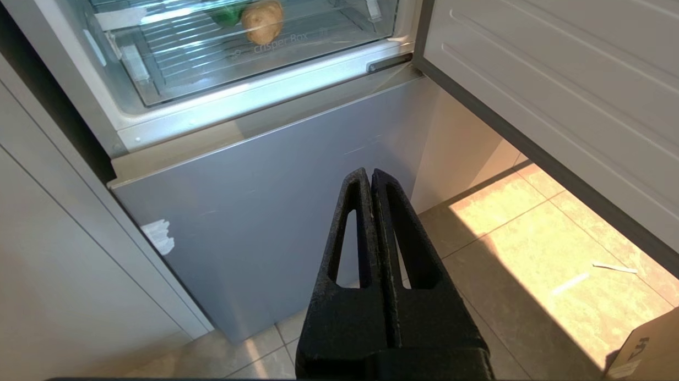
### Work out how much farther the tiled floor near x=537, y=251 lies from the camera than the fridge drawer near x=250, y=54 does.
28.2 inches

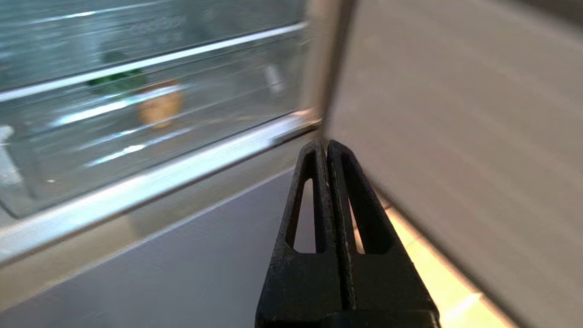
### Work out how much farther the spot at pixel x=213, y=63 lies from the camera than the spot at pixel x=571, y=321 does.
5.4 inches

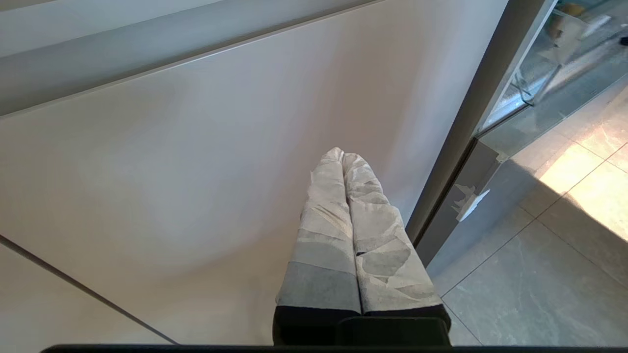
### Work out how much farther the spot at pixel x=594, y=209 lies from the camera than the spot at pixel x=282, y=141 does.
41.0 inches

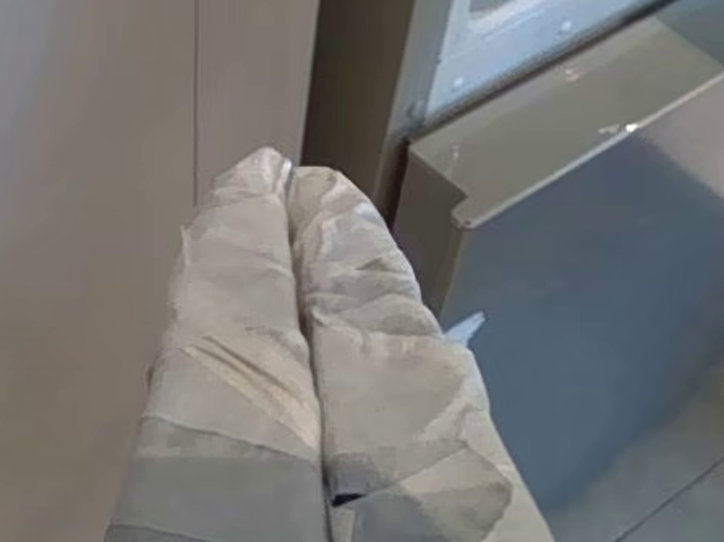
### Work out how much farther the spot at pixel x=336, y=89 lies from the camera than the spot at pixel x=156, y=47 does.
4.9 inches

